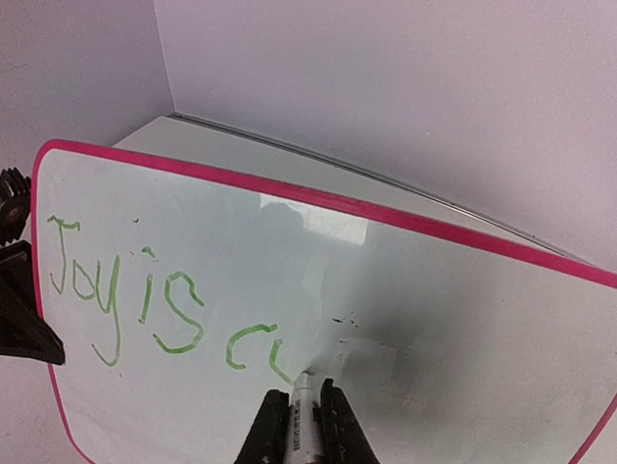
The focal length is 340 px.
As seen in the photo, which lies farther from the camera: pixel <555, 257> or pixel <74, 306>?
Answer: pixel <74, 306>
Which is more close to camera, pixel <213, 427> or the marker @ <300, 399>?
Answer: the marker @ <300, 399>
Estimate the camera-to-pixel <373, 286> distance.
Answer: about 12.8 centimetres
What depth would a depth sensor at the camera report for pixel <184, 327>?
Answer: about 15.2 centimetres
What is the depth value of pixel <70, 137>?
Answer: about 57.3 centimetres
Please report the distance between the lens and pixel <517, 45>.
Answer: about 33.2 centimetres
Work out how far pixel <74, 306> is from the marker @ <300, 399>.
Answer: about 16.4 centimetres
